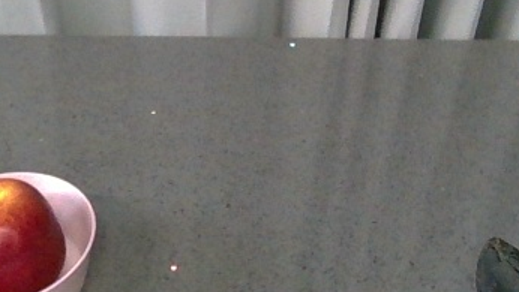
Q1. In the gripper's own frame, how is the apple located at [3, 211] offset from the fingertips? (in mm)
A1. 113 mm left, 150 mm down, 199 mm forward

